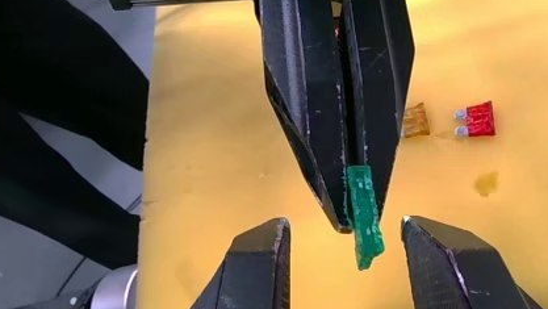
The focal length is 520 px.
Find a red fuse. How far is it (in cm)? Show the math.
Position in the image: (477, 115)
Endpoints: (460, 120), (493, 118)
Span in the image = sqrt((493 - 460)^2 + (120 - 118)^2) = 33 px
Physical span ≈ 1.5 cm
Depth = focal length * physical span / span in the image = 520 * 1.5 / 33 = 23.6 cm
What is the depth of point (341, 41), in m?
0.122
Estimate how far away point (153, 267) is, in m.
0.276
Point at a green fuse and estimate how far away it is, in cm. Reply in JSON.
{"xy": [360, 186], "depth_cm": 10.7}
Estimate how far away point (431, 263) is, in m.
0.086
